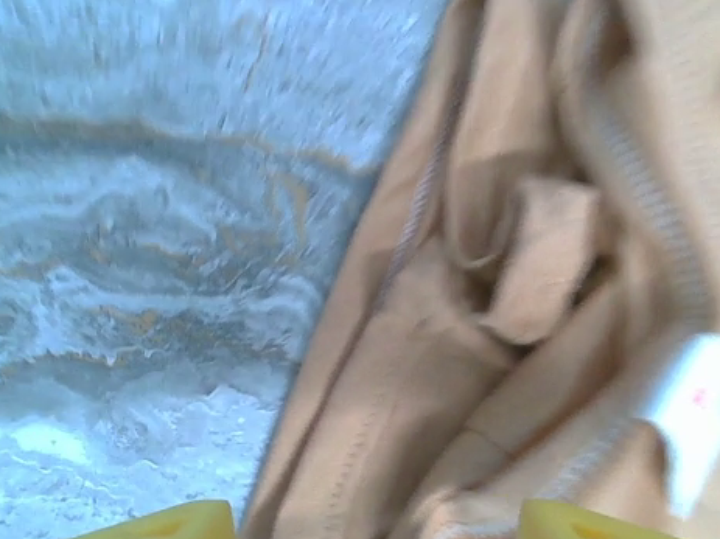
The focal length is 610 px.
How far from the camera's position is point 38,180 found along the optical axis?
147 mm

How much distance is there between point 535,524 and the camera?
83 mm

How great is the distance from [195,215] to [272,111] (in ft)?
0.11

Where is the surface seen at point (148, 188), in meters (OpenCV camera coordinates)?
(-0.052, -0.020, 0.152)

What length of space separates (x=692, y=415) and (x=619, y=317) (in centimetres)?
3.0

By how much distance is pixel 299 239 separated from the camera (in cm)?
15.9

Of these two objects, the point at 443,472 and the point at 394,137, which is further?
the point at 394,137

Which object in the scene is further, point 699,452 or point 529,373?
point 529,373

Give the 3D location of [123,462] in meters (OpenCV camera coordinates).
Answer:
(-0.058, 0.047, 0.147)

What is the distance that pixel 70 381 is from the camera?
0.15 meters

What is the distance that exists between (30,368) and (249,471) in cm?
5.8

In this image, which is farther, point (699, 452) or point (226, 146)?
point (226, 146)

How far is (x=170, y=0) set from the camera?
0.513 ft

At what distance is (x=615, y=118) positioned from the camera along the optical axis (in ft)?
0.50

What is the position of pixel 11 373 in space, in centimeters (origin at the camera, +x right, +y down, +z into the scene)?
(-8.3, 2.5, 14.3)

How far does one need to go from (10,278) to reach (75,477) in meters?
0.05

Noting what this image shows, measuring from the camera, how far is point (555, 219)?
0.475 feet

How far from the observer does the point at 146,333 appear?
150mm

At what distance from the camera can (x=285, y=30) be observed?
162 mm

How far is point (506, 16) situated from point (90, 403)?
14.9cm

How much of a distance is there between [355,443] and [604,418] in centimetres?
6.3
